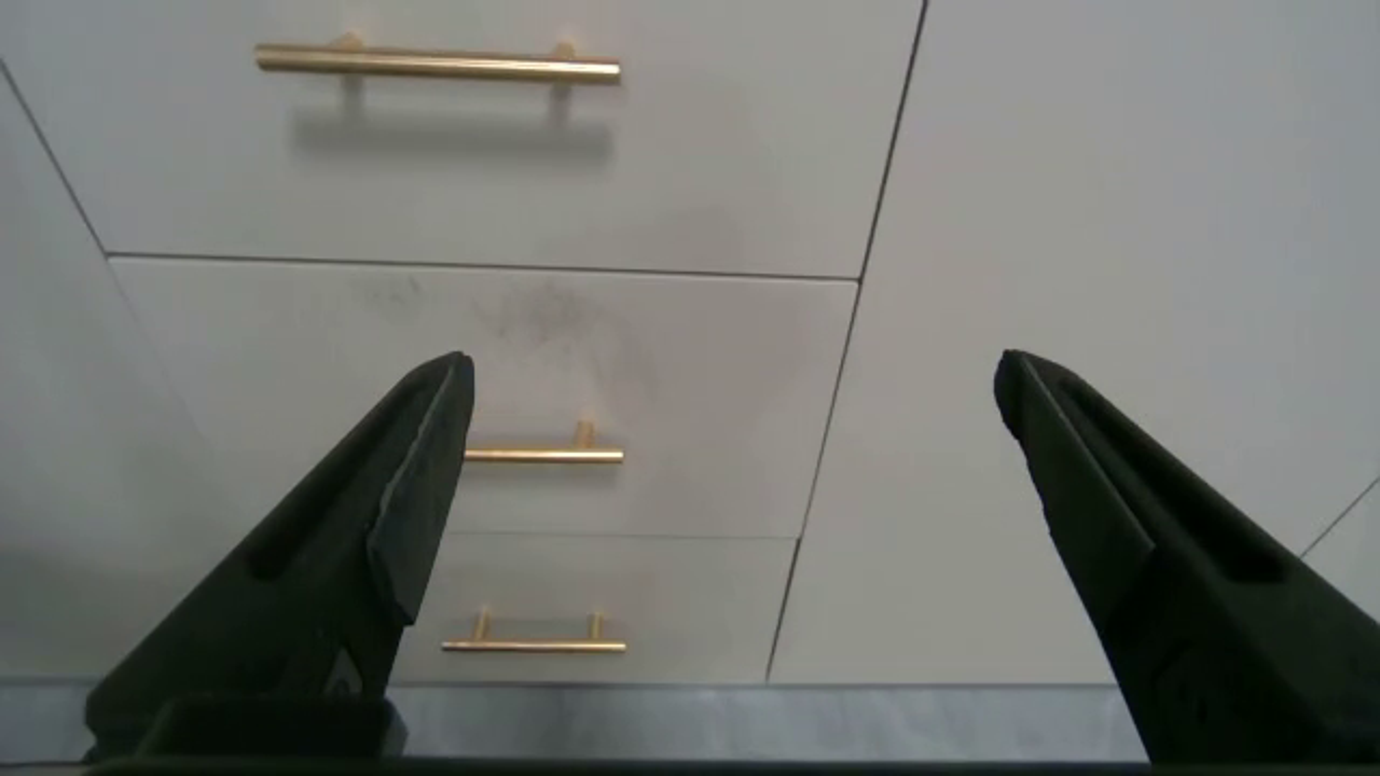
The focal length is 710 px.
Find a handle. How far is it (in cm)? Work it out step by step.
Pixel: (341, 57)
Edge pixels: (255, 51), (619, 66)
Size in the image = sqrt((619 - 255)^2 + (66 - 51)^2) = 364 px
Physical size: about 15.7 cm
Depth = focal length * physical size / size in the image = 710 * 15.7 / 364 = 30.6 cm
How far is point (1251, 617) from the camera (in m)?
0.070
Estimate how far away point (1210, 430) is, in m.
0.552
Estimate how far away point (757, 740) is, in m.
0.716
